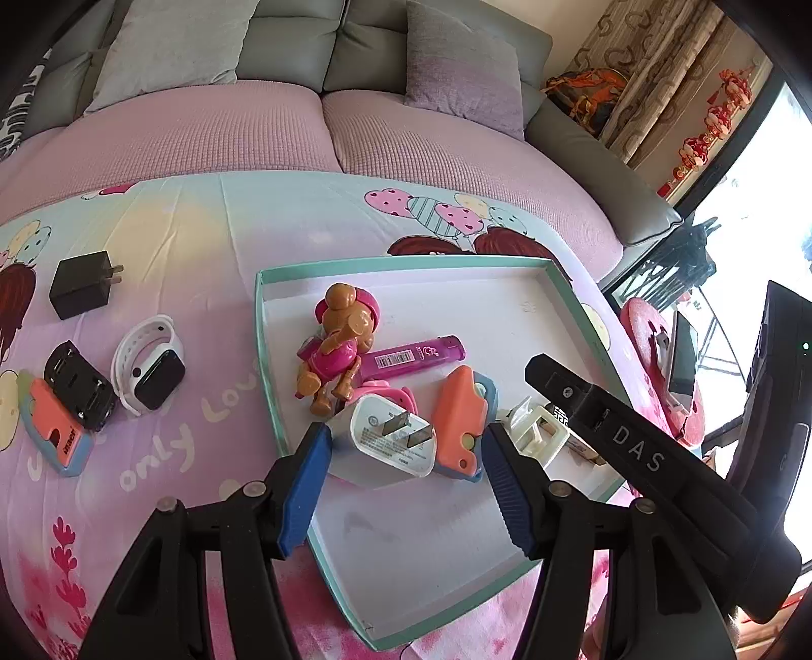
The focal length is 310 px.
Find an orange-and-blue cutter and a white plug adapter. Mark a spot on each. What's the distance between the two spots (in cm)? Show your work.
Orange-and-blue cutter: pixel (460, 422), depth ≈ 18.4 cm
White plug adapter: pixel (394, 442), depth ≈ 11.7 cm
Offset across the image ≈ 3.9 cm
Depth offset = 18.4 - 11.7 = 6.7 cm
Total distance = sqrt(offset across the image^2 + depth offset^2) = sqrt(3.9^2 + 6.7^2) = 7.8 cm
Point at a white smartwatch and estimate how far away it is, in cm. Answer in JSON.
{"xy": [150, 366], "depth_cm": 12.8}
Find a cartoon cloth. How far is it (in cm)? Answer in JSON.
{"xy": [193, 244], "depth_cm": 20.4}
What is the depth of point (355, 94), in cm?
58.9
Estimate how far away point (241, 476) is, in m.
0.148
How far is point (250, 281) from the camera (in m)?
0.208
